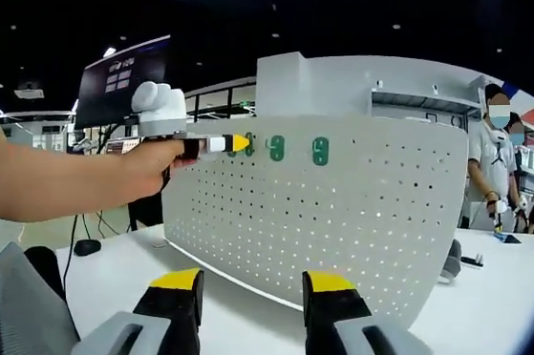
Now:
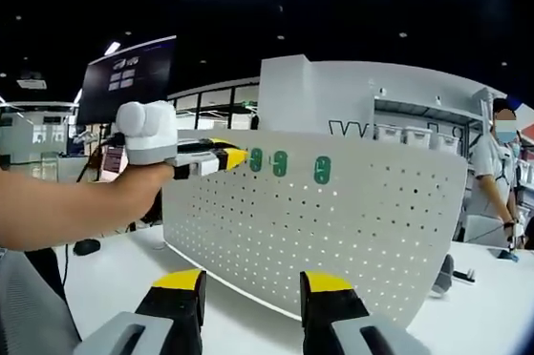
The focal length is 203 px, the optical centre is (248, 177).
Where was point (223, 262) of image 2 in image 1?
[224, 256]
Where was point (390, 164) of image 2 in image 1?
[389, 141]
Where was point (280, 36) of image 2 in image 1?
[275, 34]
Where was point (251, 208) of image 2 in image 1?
[251, 196]
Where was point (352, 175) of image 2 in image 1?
[351, 154]
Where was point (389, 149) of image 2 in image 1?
[387, 125]
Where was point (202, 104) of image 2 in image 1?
[200, 107]
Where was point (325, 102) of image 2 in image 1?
[322, 98]
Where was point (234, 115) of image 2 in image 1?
[232, 116]
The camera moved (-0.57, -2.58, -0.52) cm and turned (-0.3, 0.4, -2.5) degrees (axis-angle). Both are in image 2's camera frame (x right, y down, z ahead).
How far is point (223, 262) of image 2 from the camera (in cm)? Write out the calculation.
Match in image 1: (224, 256)
Lens distortion: too large to triangulate
Depth by eye ~ 45.8 cm
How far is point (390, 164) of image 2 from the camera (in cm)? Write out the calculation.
Match in image 1: (389, 141)
Lens distortion: too large to triangulate
Depth by eye ~ 24.4 cm
